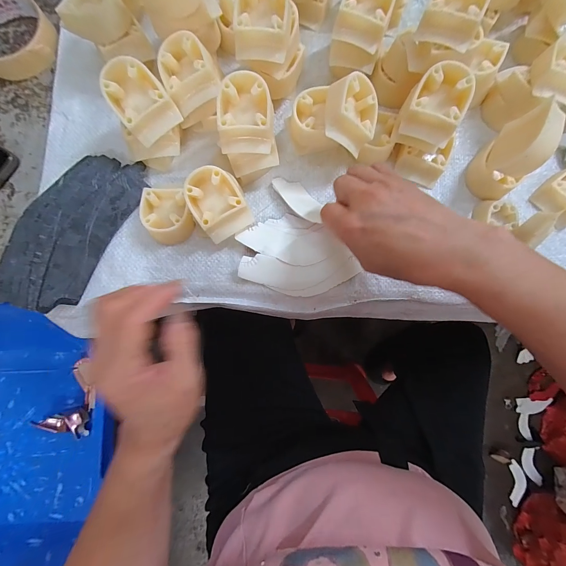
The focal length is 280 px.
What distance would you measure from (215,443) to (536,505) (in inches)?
43.62

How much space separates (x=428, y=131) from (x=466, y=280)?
15.5cm

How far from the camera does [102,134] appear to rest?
0.300 meters

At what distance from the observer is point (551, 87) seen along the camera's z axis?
0.254m

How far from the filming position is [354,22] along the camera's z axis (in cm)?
26.0

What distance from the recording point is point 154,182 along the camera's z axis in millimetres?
292

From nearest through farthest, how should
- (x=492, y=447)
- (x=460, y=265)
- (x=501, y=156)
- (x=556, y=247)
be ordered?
(x=460, y=265) → (x=501, y=156) → (x=556, y=247) → (x=492, y=447)

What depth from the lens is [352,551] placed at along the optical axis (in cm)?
19.1

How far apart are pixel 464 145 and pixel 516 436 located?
1102 mm

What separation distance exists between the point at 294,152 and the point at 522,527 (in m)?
1.324

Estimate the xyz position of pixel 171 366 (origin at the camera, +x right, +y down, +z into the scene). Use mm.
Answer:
(-73, 55, 186)

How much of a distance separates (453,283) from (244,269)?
16.9 centimetres

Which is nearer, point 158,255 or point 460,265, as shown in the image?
point 460,265

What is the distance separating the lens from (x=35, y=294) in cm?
25.7

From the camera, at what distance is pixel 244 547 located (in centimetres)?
26.1

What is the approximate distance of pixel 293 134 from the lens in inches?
11.39

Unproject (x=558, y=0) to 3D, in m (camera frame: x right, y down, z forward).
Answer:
(0.262, -0.269, 0.268)

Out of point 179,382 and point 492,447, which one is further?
point 492,447

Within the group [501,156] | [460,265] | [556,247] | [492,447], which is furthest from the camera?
[492,447]

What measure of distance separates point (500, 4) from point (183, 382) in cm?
48.0

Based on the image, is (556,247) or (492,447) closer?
(556,247)

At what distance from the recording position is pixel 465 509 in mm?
264

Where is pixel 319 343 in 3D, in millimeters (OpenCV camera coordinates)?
(126, 204, 958)
